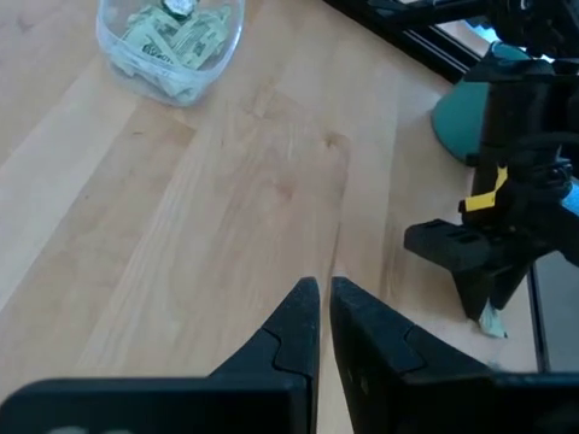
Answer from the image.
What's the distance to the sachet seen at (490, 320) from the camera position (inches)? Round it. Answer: 14 in.
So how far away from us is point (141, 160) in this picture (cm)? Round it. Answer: 28 cm.
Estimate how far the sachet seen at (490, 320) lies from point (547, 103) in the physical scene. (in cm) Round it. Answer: 19 cm.
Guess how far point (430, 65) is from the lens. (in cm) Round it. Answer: 53 cm.
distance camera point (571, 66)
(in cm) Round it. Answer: 26 cm.
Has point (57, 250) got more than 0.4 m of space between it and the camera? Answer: Nope.
